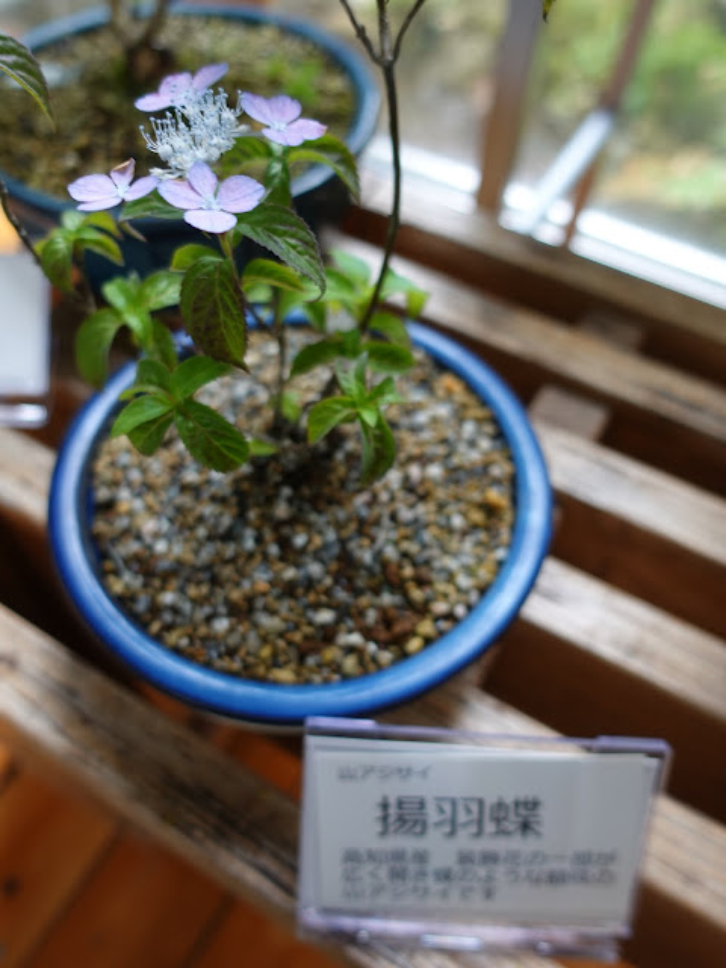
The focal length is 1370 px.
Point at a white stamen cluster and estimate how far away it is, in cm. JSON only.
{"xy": [194, 133], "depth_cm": 35.6}
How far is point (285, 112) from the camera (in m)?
0.381
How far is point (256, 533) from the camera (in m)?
0.484
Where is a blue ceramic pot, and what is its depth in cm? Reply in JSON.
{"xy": [303, 696], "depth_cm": 43.5}
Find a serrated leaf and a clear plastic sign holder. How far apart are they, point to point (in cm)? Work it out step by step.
Serrated leaf: at (215, 310), depth ≈ 36.2 cm
Clear plastic sign holder: at (474, 837), depth ≈ 42.3 cm
Gap across the image ≈ 17.2 cm
Depth gap = 42.3 - 36.2 = 6.1 cm
Distance = √(gap across the image² + depth gap²) = √(17.2² + 6.1²) = 18.2 cm
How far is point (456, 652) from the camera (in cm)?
44.5
